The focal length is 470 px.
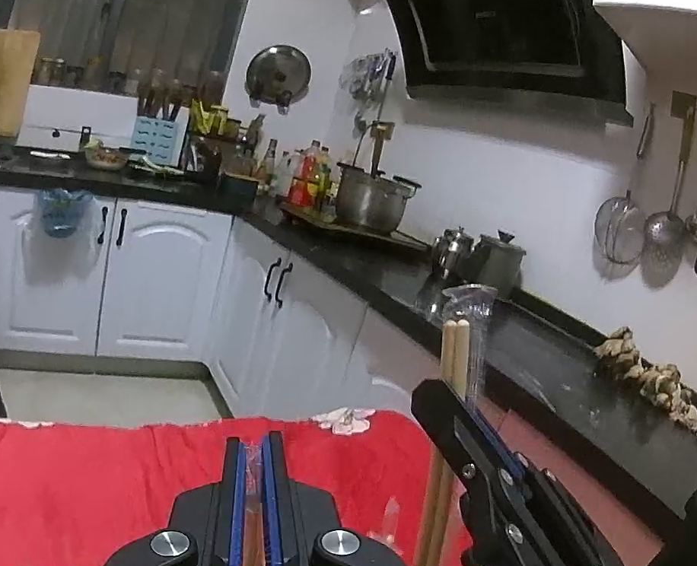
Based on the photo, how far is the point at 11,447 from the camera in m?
0.376

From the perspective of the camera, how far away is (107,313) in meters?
1.477

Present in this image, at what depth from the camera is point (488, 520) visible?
124 millimetres

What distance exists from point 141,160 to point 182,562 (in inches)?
76.78

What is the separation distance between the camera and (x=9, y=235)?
1199 millimetres

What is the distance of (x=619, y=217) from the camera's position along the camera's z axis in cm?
99.9

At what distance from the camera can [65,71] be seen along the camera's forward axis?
160.7 centimetres

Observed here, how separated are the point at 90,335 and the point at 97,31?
4.527 feet

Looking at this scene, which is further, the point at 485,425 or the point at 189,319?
the point at 189,319

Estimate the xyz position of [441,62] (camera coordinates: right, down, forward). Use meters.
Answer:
(0.346, -0.746, 1.458)

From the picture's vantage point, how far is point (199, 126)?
188.4cm

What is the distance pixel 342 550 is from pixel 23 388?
165.1cm

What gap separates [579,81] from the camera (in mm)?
1037

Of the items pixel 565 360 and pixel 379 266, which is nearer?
pixel 565 360

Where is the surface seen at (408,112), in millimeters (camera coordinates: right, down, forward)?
(260, -677, 1790)

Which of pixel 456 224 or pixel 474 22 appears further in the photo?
pixel 456 224

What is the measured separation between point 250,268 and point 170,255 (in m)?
0.311
